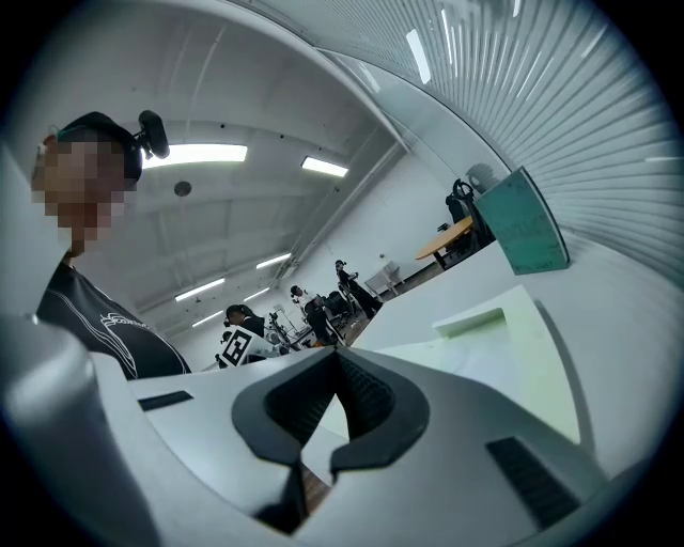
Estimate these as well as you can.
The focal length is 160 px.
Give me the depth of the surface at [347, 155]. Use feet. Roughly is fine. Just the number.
12
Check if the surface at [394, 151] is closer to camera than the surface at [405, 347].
No
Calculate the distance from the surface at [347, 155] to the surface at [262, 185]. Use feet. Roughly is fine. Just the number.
8
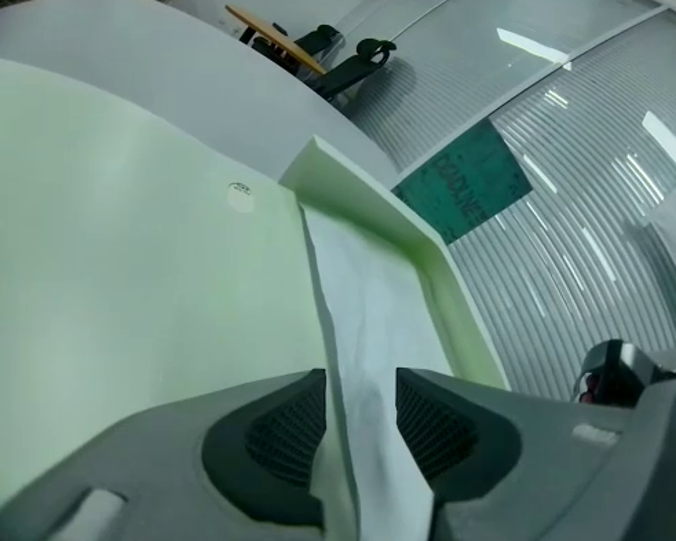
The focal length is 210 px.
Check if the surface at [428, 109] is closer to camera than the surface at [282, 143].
No
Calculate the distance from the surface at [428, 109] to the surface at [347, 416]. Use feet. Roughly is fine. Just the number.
3
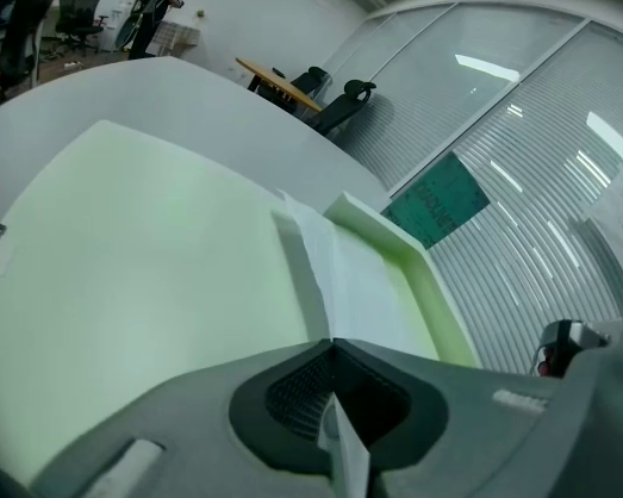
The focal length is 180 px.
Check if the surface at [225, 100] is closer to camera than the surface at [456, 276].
Yes
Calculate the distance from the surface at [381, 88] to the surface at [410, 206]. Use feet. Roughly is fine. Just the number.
4
